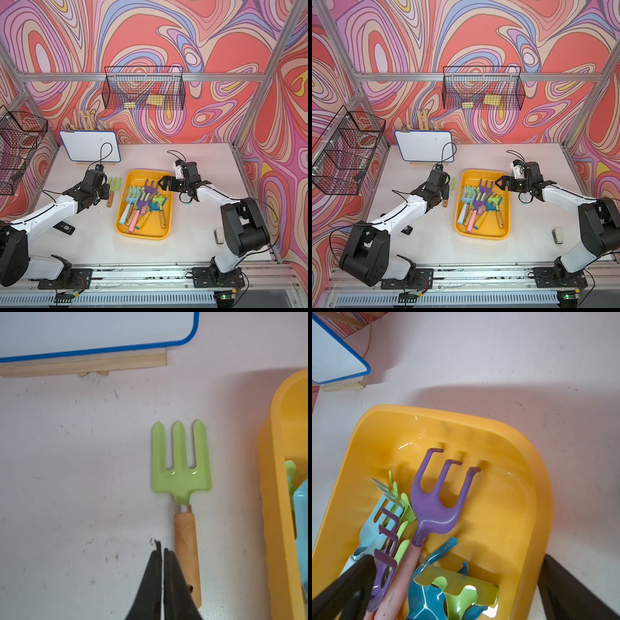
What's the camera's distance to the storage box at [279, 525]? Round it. It's about 13 centimetres away.
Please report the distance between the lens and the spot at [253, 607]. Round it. Looks like 17 centimetres.
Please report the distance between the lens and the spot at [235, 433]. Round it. Looks like 22 centimetres.
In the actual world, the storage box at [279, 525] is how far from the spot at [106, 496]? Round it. I get 18 centimetres.
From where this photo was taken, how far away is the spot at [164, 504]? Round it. 20 centimetres or so.
